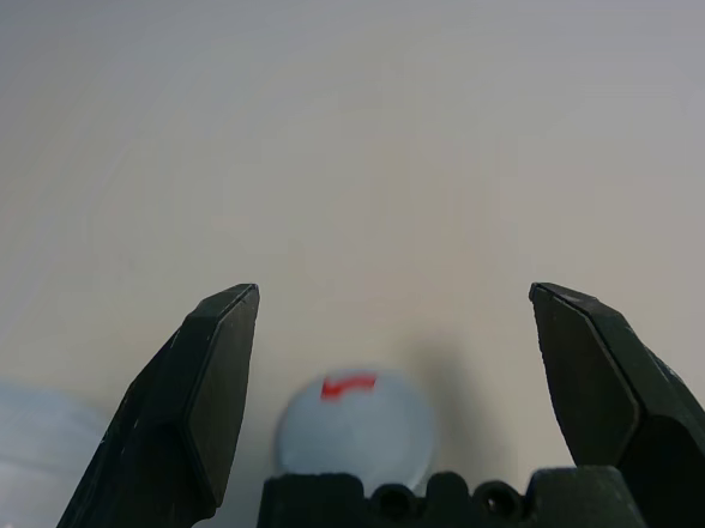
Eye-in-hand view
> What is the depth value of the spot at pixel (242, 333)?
I'd estimate 11.1 cm.
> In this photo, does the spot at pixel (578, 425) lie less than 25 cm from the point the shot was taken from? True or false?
True.
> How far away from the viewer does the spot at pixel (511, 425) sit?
15.9 cm.
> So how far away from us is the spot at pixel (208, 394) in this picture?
The spot at pixel (208, 394) sits about 8.5 cm away.
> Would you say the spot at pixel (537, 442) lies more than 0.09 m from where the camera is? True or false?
True.
